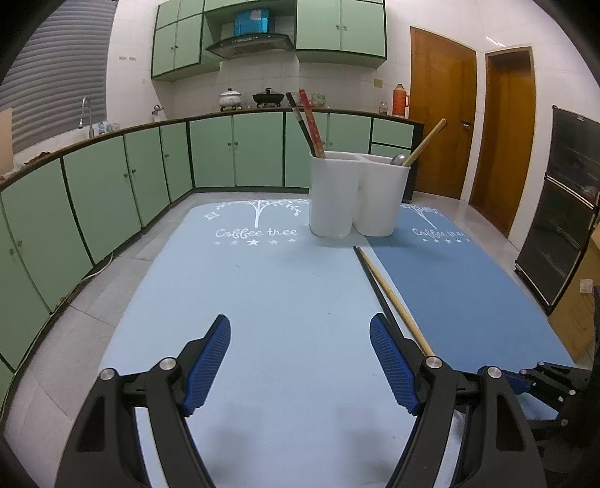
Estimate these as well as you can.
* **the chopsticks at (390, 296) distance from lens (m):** 0.244
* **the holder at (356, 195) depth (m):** 0.325
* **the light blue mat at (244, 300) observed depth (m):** 0.239
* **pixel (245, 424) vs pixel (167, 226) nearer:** pixel (245, 424)
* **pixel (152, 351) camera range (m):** 0.172
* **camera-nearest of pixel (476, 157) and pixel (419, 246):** pixel (419, 246)
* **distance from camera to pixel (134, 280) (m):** 0.989
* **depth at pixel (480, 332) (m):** 0.191
